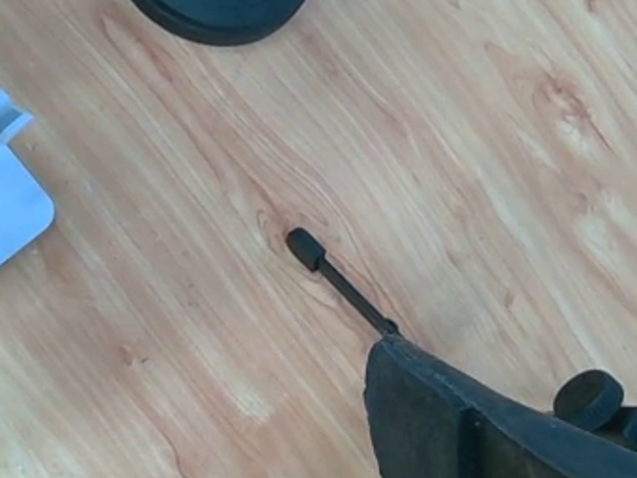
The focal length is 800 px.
The distance between the camera and the surface at x=249, y=299 comes out to 15.5 inches.
The surface at x=111, y=316 appears at a camera distance of 14.3 inches.
The estimated depth of the surface at x=327, y=260 from the camera is 16.4 inches.
The distance separating the surface at x=507, y=286 and the surface at x=111, y=316 is roughly 8.5 inches.
